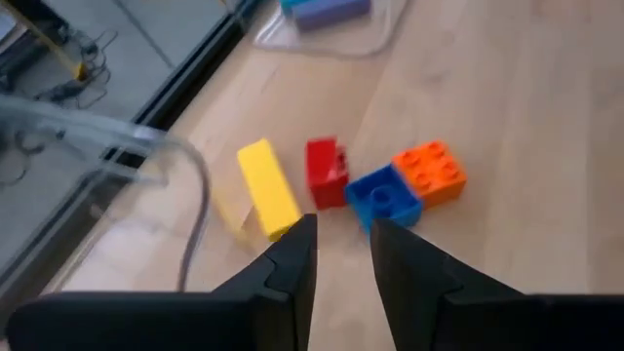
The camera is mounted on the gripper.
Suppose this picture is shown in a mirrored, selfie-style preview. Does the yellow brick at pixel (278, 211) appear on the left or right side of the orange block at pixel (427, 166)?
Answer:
Right
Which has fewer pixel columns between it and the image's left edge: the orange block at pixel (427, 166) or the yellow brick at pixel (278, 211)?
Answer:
The yellow brick
